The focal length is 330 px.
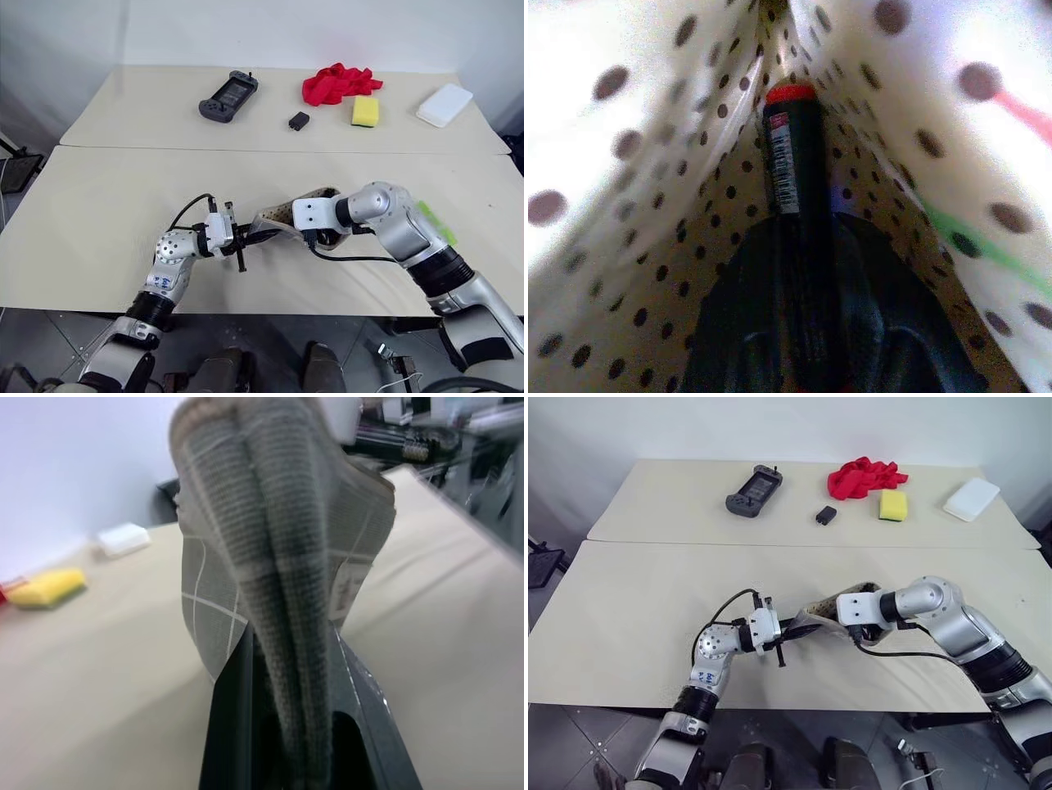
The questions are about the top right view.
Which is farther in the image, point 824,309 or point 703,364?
point 824,309

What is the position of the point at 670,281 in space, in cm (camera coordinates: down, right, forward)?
(2.4, -3.3, 9.1)

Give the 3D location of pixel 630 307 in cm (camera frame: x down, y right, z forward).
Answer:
(2.7, -3.9, 7.9)

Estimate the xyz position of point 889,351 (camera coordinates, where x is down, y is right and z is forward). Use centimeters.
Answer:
(2.9, 1.9, 6.1)

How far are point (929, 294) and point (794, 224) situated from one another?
1.67 inches

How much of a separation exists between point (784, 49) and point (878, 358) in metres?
0.09

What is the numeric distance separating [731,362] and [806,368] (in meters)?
0.05

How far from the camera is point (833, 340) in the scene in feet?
0.32

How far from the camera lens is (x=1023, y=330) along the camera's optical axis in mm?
63

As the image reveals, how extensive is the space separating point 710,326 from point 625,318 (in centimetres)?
2.8

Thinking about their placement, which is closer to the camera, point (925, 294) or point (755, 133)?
point (925, 294)

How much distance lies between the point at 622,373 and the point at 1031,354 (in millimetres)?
87

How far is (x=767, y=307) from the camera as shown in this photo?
0.07 m

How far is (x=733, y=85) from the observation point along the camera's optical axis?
3.83 inches

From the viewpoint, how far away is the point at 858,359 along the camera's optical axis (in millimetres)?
69

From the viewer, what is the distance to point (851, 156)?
0.353 ft

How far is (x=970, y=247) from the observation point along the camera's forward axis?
0.210 ft

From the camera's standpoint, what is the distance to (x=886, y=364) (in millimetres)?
62

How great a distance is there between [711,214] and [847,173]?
0.05 m

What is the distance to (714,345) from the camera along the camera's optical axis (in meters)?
0.06

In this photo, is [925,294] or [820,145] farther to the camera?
[820,145]
